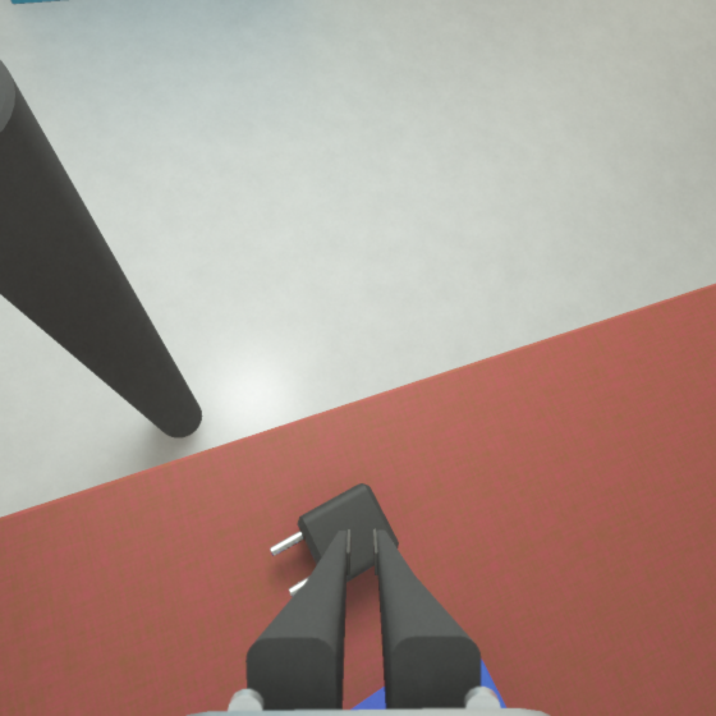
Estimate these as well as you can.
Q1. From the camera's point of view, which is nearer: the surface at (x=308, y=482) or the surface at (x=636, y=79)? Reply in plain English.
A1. The surface at (x=308, y=482), by the look of it.

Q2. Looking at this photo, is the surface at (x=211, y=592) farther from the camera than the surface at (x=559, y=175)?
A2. no

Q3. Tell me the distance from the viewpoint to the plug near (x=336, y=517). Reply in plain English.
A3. Roughly 21.6 cm from the viewpoint.

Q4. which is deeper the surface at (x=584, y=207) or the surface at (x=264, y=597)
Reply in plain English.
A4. The farther one is the surface at (x=584, y=207).

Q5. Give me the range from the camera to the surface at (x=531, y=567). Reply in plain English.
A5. 24.5 cm, roughly.

